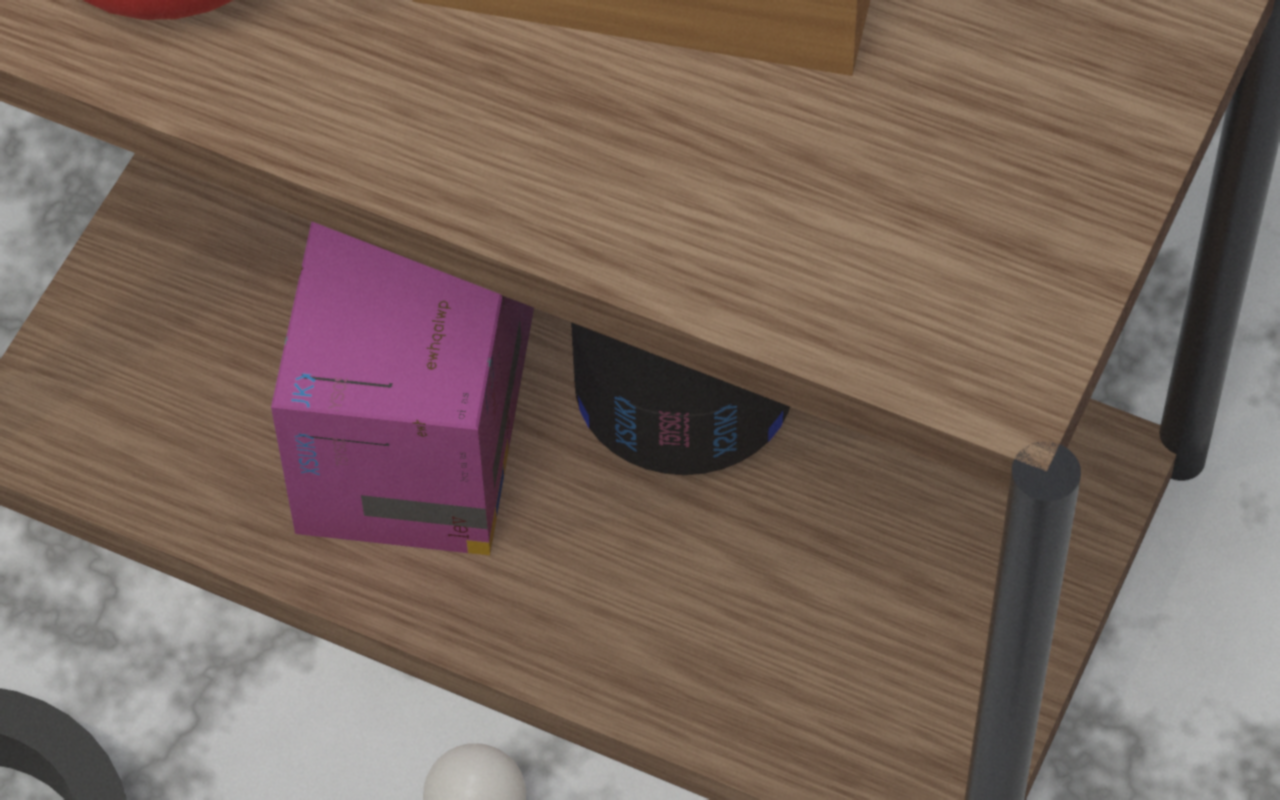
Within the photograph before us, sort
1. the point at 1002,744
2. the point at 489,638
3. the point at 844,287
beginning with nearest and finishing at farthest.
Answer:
the point at 844,287 → the point at 1002,744 → the point at 489,638

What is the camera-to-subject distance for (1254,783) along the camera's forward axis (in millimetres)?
1099

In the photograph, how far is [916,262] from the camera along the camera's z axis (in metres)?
0.892

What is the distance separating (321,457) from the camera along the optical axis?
1.087 m

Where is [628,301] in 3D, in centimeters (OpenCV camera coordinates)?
(-0.3, -2.4, 88.8)

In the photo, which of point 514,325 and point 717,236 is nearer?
point 717,236

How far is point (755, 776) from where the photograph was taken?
3.561 feet

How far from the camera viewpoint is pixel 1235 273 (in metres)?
1.053

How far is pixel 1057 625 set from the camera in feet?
3.642

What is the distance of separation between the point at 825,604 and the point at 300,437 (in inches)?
6.61

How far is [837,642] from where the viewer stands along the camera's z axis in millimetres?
1108

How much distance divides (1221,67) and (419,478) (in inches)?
11.41

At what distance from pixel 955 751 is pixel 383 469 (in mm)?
189

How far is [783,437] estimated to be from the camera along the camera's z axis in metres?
1.146

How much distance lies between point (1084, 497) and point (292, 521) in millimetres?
244

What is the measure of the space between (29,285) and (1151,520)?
0.369 metres

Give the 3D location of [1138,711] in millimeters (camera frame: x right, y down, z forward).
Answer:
(151, 94, 1112)

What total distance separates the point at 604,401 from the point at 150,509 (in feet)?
0.478

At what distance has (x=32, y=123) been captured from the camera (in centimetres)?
123.1

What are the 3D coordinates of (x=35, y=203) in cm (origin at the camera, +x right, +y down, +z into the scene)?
(-19.9, -6.5, 121.4)

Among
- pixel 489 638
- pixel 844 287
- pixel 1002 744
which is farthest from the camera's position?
pixel 489 638

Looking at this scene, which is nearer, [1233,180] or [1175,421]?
[1233,180]

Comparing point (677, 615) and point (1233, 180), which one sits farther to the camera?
point (677, 615)
